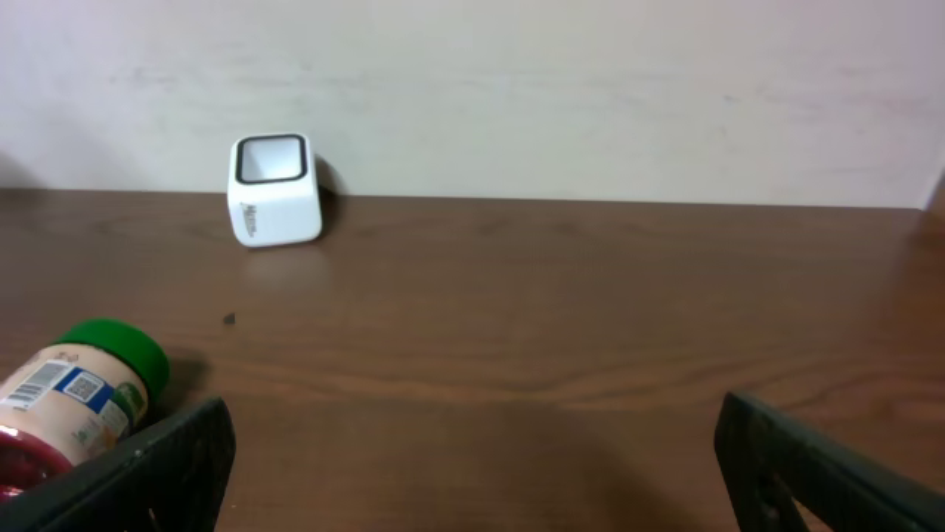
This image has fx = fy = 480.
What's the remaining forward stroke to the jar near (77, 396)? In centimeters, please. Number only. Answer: 12.0
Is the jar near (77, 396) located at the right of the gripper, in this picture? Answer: no
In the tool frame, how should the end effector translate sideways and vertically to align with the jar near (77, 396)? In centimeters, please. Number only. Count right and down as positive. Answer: (-20.1, 9.2)
